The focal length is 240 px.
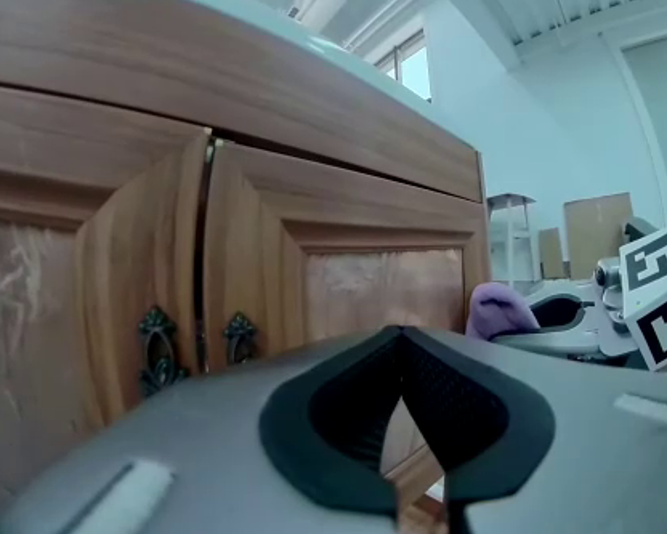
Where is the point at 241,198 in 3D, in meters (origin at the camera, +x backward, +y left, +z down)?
(-0.113, 0.045, -0.031)

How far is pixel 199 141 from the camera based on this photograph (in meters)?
0.10

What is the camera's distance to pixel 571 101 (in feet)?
4.06

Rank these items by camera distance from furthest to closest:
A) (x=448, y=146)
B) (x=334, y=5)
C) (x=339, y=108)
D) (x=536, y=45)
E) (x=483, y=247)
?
(x=334, y=5)
(x=536, y=45)
(x=483, y=247)
(x=448, y=146)
(x=339, y=108)

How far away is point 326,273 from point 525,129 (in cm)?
289.2

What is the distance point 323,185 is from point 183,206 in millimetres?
72

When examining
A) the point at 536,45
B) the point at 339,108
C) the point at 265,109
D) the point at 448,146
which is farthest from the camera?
the point at 536,45

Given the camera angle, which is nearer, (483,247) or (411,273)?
(411,273)

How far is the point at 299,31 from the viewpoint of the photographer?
11.6 centimetres

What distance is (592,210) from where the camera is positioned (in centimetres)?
131.2

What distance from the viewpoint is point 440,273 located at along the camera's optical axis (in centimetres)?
20.6

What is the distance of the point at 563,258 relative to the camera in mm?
1594

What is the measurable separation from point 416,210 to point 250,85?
142mm

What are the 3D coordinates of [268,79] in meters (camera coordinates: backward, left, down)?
(-0.112, 0.042, -0.101)

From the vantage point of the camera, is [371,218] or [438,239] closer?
[371,218]

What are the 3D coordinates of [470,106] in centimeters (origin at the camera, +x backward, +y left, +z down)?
(-221.1, -163.1, -196.0)

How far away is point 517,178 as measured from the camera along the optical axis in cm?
190.6

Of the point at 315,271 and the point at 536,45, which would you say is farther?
the point at 536,45

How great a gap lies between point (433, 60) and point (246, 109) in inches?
162.28

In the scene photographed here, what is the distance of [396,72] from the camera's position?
3673 mm

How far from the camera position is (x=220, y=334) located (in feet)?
0.37

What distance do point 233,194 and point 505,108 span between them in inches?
122.22

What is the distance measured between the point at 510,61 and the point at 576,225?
1978 millimetres
